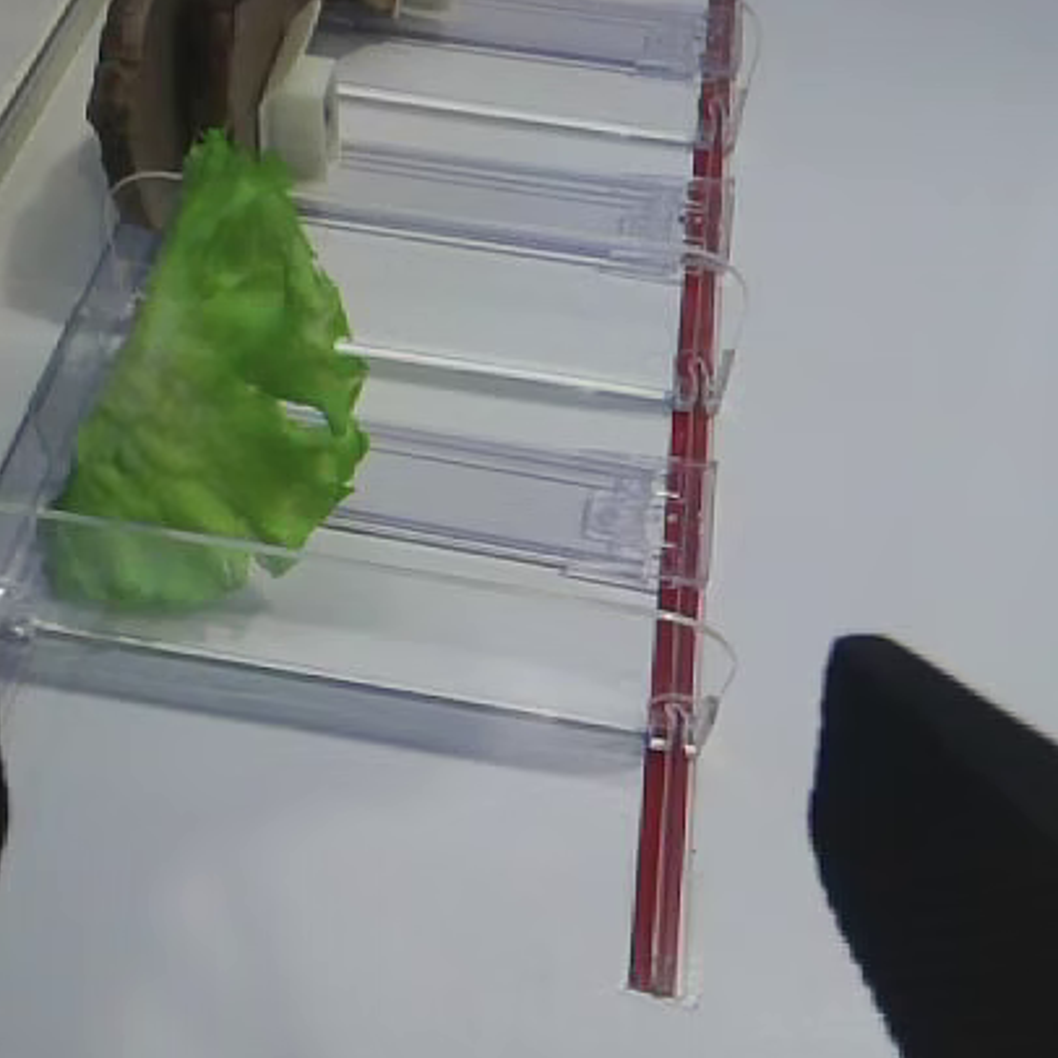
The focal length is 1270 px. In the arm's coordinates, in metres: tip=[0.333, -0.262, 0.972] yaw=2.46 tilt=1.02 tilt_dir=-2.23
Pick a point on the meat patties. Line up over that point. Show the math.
Meat patties: pixel (149, 58)
Going straight down, the gripper lands: below the image
Gap right in the image ~ -0.072 m
Gap up in the image ~ 0.234 m
Image right, in the arm's axes = (cos(yaw), sin(yaw)) = (cos(2.46), sin(2.46)) = (-0.777, 0.630)
Image up, in the arm's axes = (-sin(yaw), cos(yaw)) = (-0.630, -0.777)
Move = gap right * image right + gap up * image up = -0.072 * (-0.777, 0.630) + 0.234 * (-0.630, -0.777) = (-0.091, -0.227) m
Goal = tip + move = (0.333, -0.262) + (-0.091, -0.227) = (0.242, -0.489) m
Distance to move = sqrt((-0.091)**2 + (-0.227)**2) = 0.245 m
Lined up to begin with (within 0.02 m)? 0.245 >= 0.02, so no
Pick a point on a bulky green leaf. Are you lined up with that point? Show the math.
Bulky green leaf: pixel (209, 384)
Going straight down, the gripper lands: below the image
Gap right in the image ~ -0.050 m
Gap up in the image ~ 0.138 m
Image right, in the arm's axes = (cos(yaw), sin(yaw)) = (cos(2.46), sin(2.46)) = (-0.777, 0.630)
Image up, in the arm's axes = (-sin(yaw), cos(yaw)) = (-0.630, -0.777)
Move = gap right * image right + gap up * image up = -0.050 * (-0.777, 0.630) + 0.138 * (-0.630, -0.777) = (-0.048, -0.139) m
Goal = tip + move = (0.333, -0.262) + (-0.048, -0.139) = (0.285, -0.401) m
Distance to move = sqrt((-0.048)**2 + (-0.139)**2) = 0.147 m
Lined up (within 0.02 m)? 0.147 >= 0.02, so no
